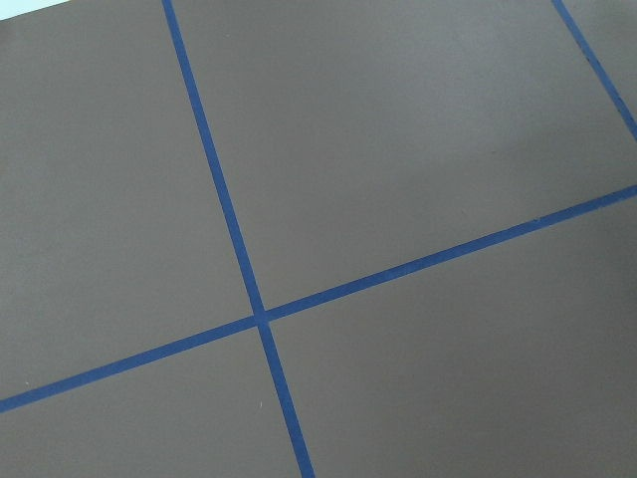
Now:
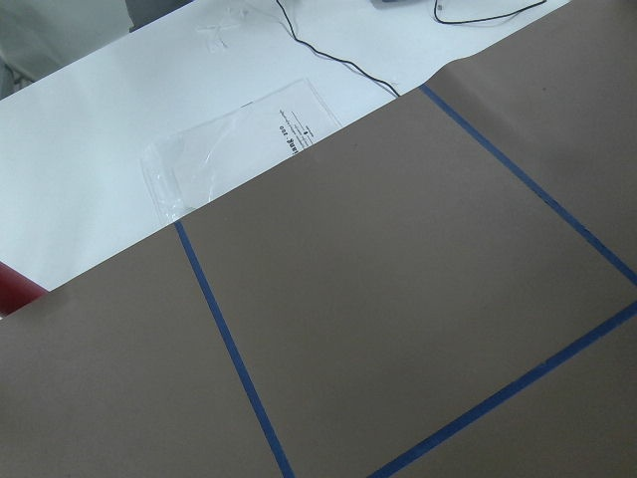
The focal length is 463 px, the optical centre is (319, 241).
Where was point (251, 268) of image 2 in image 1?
[242, 51]
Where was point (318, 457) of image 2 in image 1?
[282, 261]
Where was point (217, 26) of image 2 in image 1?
out of view
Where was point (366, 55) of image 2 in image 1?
out of view
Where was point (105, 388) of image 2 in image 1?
[49, 146]
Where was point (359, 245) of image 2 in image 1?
[373, 55]
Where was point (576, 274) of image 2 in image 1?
[597, 140]
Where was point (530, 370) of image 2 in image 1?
[523, 223]
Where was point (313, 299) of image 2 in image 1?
[308, 102]
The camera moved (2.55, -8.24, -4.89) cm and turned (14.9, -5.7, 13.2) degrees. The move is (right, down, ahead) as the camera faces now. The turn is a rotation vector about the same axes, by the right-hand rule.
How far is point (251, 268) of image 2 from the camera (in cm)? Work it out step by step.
Match in image 1: (242, 51)
Lens distortion: small
Corrected for the turn = (242, 51) rotated by (-14.9, 5.7, -13.2) degrees = (267, 197)
Disparity in y = 197 - 268 = -71 px
Pixels from centre = 197 - 241 = -44 px
Depth = (focal length * move down - pixels from centre * move ahead) / disparity = (463 * (-8.24) - (-44) * (-4.89)) / (-71) = (-3815.12 - 215.16) / (-71) = -4030.28 / (-71) = 56.8 cm
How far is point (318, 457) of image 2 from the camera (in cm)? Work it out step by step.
Match in image 1: (282, 261)
Lens distortion: small
Corrected for the turn = (282, 261) rotated by (-14.9, 5.7, -13.2) degrees = (347, 388)
Disparity in y = 388 - 457 = -69 px
Pixels from centre = 388 - 241 = 147 px
Depth = (focal length * move down - pixels from centre * move ahead) / disparity = (463 * (-8.24) - 147 * (-4.89)) / (-69) = (-3815.12 - (-718.83)) / (-69) = -3096.29 / (-69) = 44.9 cm
